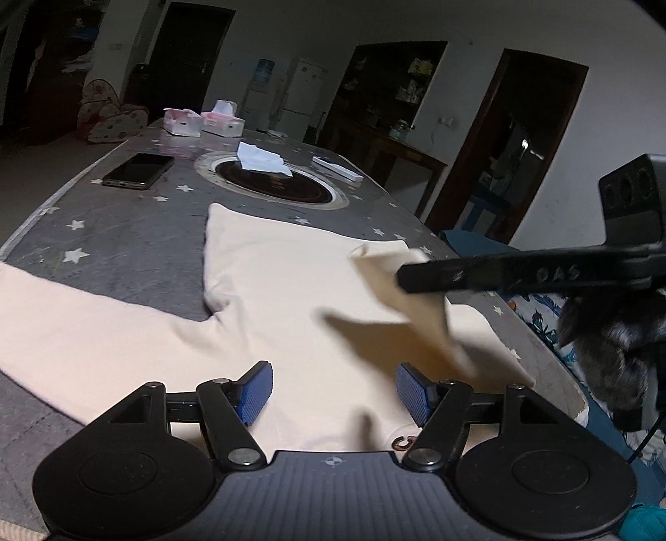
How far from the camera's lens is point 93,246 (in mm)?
226

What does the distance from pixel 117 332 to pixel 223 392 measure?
0.428ft

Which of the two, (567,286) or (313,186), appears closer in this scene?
(567,286)

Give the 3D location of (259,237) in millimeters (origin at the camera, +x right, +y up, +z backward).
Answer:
(-84, 60, -330)

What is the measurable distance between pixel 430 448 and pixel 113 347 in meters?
0.185

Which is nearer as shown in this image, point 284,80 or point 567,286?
point 567,286

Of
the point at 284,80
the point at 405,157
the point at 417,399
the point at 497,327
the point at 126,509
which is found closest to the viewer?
the point at 126,509

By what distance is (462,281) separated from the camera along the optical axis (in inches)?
6.23

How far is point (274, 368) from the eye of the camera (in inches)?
7.70

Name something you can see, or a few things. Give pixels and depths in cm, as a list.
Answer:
- phone [137,171]: 37.4 cm
- loose tissue [262,160]: 65.6 cm
- grey star-patterned table [125,233]: 26.0 cm
- cream garment [291,291]: 27.5 cm
- dark round inset [273,187]: 53.3 cm

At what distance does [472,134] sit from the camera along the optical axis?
2.215m

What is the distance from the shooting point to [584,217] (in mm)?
1415

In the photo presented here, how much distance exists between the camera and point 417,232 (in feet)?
1.998

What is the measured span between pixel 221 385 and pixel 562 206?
2179mm

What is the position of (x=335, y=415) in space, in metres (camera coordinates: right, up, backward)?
(0.000, -0.077, -0.183)

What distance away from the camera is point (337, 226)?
1.547 feet

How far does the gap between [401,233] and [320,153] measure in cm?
60.7

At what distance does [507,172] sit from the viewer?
11.099 feet
